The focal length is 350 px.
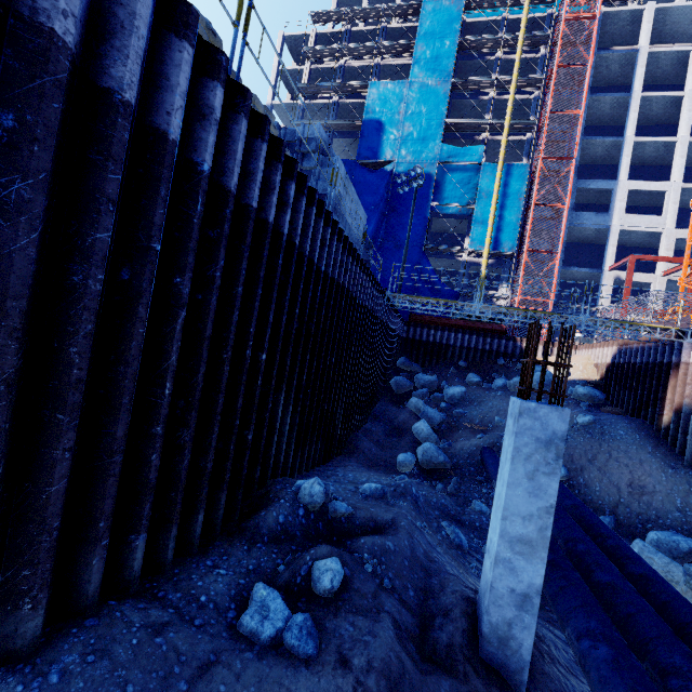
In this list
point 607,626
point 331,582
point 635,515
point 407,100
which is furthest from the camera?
point 407,100

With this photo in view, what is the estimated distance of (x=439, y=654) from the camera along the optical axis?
14.6 ft

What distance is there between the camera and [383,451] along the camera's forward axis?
46.4 ft

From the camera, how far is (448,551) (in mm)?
7441

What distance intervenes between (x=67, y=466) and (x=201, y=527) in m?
2.46

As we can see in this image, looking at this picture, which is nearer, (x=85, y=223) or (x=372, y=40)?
(x=85, y=223)

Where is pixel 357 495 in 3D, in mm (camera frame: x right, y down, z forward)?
(244, 3219, 7438)

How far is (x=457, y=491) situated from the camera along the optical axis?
39.9 feet

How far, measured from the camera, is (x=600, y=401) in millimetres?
17422

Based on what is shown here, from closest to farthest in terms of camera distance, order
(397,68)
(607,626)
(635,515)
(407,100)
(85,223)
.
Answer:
(85,223) < (607,626) < (635,515) < (407,100) < (397,68)

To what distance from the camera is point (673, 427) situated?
13234 millimetres

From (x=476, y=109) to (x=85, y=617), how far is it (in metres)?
44.7

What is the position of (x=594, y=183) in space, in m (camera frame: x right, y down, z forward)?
(22.23, -14.58, 31.00)

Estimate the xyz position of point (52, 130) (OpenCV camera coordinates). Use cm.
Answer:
(-195, -143, 230)

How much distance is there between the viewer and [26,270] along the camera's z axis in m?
2.29

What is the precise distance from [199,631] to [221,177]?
4.92 meters

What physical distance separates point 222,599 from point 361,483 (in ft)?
16.4

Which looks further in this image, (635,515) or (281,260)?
(635,515)

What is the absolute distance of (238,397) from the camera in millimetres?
5094

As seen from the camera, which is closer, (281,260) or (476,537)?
(281,260)

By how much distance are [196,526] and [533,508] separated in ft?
14.6

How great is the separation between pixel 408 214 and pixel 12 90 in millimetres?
33767

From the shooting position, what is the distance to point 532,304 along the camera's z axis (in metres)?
29.0
